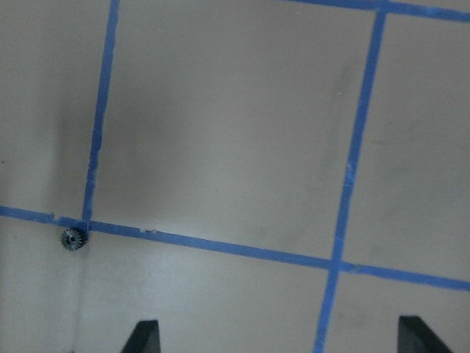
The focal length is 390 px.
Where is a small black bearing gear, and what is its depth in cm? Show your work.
Position in the image: (73, 237)
Endpoints: (65, 230), (81, 246)
Apparent span = √((81 − 65)² + (246 − 230)²) = 23 px
Actual span ≈ 2.1 cm
Depth = focal length × actual span / apparent span = 390 × 2.1 / 23 = 35.6 cm
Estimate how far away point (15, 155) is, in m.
0.387
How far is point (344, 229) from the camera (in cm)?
37.1
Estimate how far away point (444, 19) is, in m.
0.349
